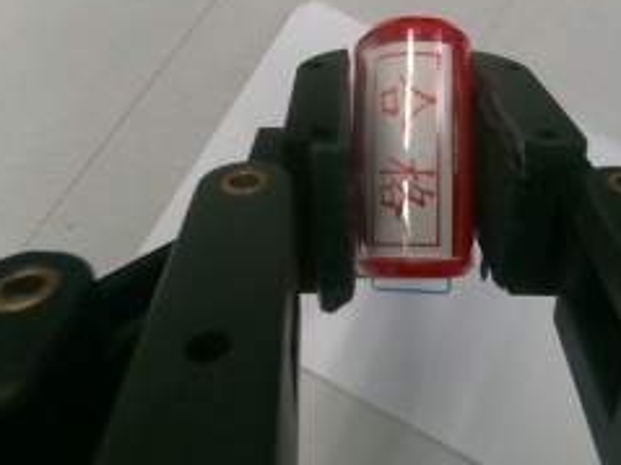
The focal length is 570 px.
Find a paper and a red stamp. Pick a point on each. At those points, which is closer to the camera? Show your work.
Paper: at (494, 362), depth ≈ 16.6 cm
Red stamp: at (409, 154), depth ≈ 10.1 cm
Compare the depths: 10.1 < 16.6
Closer: red stamp
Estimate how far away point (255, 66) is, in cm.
19.5
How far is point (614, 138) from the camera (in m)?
0.193
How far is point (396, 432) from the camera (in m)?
0.159
